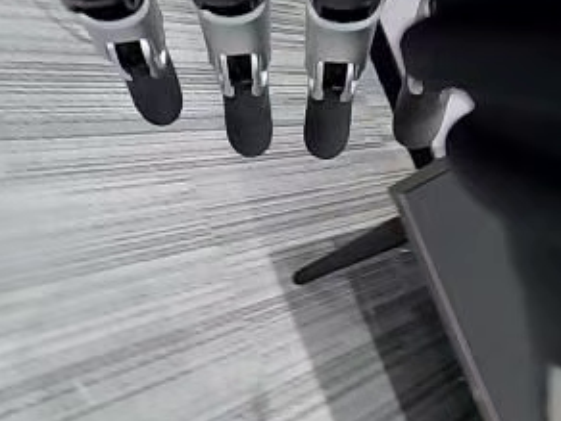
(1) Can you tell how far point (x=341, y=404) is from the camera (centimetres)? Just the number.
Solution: 80.1
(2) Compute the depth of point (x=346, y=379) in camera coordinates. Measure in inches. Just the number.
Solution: 32.4
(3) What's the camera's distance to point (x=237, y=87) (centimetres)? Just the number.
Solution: 15.6
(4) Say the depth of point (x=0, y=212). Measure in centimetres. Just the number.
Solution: 60.8
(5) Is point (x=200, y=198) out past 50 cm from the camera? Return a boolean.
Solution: True
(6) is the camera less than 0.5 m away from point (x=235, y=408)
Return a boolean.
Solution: False
